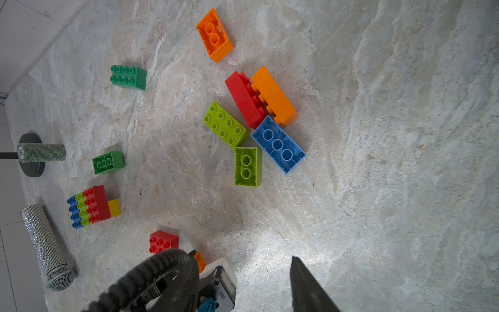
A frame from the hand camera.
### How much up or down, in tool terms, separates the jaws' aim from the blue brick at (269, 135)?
Up 0.020 m.

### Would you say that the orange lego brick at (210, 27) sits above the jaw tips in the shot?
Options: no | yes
yes

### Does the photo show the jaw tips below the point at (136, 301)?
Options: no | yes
no

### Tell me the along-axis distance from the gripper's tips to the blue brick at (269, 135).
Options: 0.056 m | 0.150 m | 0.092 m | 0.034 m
0.150 m

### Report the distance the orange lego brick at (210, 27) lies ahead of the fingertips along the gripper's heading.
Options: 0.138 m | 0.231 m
0.231 m

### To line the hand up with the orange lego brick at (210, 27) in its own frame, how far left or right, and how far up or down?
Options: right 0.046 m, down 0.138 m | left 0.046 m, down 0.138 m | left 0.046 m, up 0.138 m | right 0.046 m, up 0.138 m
left 0.046 m, up 0.138 m

